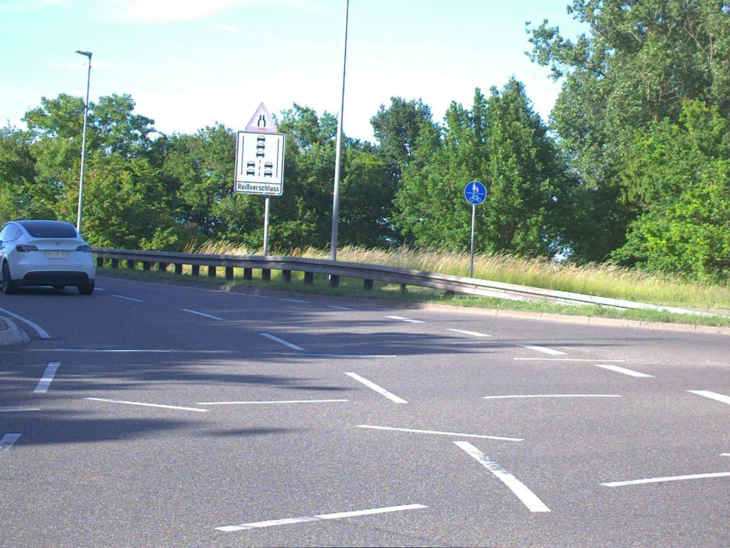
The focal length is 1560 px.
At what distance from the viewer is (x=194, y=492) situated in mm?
9696

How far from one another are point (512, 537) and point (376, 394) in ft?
24.6

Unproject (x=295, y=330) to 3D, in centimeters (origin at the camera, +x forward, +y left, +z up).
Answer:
(2471, 110, -88)

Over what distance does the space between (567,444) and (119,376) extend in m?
6.06

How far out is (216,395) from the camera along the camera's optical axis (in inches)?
599

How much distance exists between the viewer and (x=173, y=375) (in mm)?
16984

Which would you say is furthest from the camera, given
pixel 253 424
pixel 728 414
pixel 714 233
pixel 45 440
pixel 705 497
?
pixel 714 233

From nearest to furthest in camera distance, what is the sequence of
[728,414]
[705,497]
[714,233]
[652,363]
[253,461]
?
[705,497] → [253,461] → [728,414] → [652,363] → [714,233]

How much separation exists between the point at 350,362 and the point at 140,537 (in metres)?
11.1

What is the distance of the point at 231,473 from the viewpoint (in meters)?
10.4

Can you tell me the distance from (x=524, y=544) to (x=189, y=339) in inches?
568

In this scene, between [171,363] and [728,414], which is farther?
[171,363]

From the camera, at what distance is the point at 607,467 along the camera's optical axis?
438 inches

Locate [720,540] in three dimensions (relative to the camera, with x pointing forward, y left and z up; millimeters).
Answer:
(8436, -1919, -1428)

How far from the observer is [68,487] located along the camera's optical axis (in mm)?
9736

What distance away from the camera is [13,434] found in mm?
12142

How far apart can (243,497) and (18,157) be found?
72.8 meters

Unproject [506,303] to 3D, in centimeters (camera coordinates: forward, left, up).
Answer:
(2979, -269, -56)

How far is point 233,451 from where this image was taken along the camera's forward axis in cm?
1158

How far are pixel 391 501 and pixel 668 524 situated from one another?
67.5 inches

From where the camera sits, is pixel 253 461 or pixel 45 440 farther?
pixel 45 440

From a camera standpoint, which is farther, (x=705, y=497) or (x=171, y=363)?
(x=171, y=363)

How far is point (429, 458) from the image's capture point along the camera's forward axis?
37.7 ft
